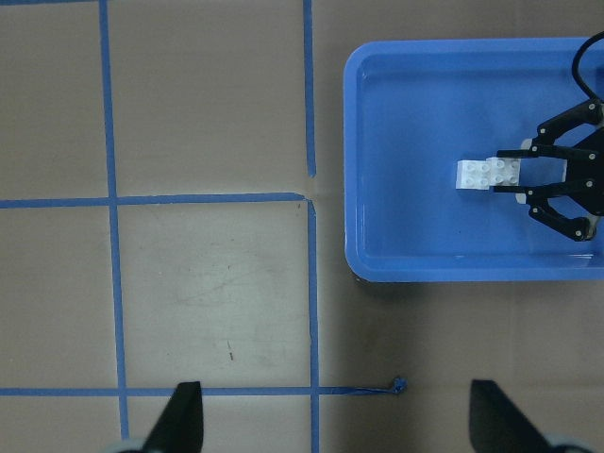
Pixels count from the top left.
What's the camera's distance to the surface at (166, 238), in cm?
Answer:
~54.0 cm
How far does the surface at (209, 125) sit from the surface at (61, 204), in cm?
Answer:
~21.0 cm
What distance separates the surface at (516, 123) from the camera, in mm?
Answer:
~510 mm
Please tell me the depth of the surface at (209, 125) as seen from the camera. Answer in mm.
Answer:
~527 mm
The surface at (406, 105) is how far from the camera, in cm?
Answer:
~51.3 cm
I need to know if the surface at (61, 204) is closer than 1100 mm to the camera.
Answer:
Yes
